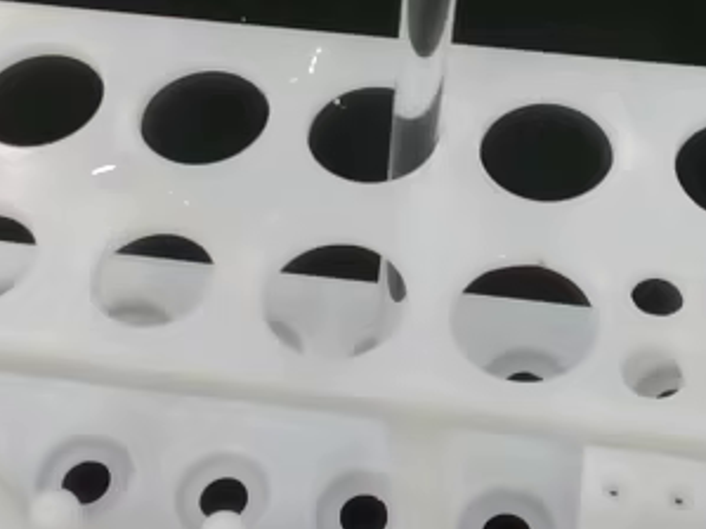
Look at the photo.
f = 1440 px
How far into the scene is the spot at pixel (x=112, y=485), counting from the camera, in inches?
Roughly 11.6 in.
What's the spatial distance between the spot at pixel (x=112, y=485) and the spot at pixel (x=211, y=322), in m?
Roughly 0.091 m.
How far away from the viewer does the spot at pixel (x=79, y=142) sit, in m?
Roughly 0.237 m.
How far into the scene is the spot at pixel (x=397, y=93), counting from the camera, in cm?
Roughly 22.7 cm.
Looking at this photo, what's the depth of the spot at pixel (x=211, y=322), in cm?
Roughly 21.6 cm.
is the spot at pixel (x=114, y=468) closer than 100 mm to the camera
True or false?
False.
